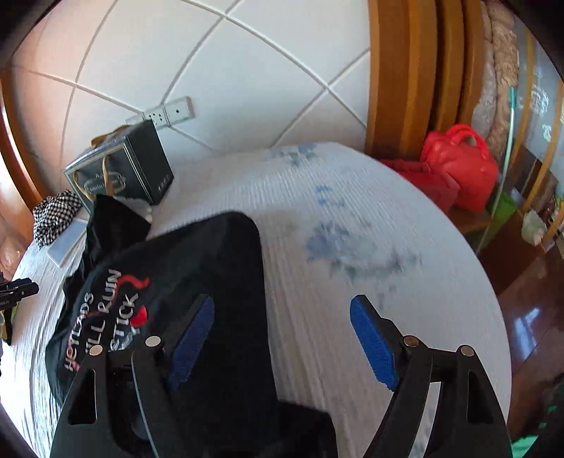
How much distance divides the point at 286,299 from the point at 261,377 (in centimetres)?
10.1

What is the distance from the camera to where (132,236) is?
0.336m

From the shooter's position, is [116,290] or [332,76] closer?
[116,290]

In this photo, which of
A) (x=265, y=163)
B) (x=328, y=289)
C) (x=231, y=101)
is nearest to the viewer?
(x=328, y=289)

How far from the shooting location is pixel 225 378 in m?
0.178

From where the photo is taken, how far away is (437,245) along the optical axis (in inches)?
11.03

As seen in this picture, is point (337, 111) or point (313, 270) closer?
point (313, 270)

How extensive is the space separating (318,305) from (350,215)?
0.550ft

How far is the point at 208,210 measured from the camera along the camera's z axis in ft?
1.263

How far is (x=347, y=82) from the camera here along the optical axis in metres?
0.550

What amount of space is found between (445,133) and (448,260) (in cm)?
52.2

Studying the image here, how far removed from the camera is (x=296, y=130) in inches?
26.55

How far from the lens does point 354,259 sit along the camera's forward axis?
285 millimetres

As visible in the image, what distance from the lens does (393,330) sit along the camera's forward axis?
78 mm

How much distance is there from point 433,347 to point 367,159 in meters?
0.423

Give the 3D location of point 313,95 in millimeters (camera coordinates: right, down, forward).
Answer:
(108, -461, 585)

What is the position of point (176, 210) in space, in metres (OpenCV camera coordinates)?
(-0.208, -0.057, 0.398)

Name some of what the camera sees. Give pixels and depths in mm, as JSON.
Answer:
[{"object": "wall socket", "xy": [161, 115], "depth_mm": 550}]
